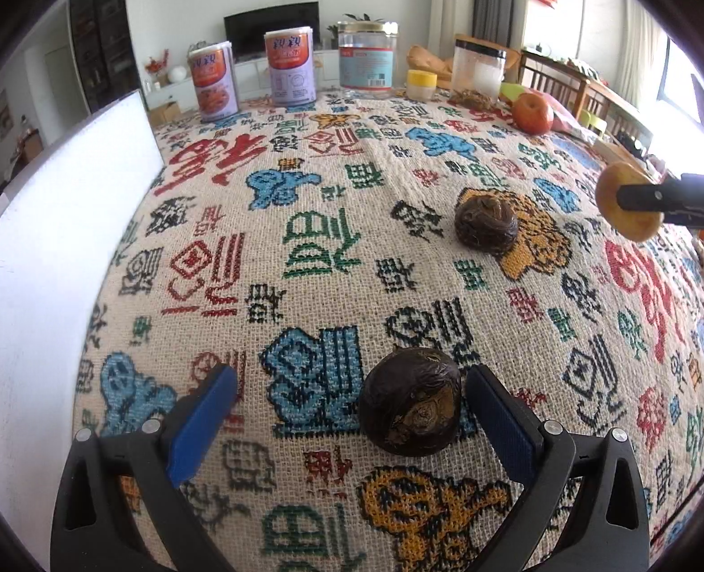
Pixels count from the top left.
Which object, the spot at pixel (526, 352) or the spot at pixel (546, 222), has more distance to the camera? spot at pixel (546, 222)
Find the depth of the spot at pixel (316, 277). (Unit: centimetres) 14.3
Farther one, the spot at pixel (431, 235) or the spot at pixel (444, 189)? spot at pixel (444, 189)
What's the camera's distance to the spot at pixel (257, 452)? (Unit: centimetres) 9.1
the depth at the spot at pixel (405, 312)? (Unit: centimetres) 13.0
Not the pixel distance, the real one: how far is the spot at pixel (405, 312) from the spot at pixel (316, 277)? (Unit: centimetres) 4.8
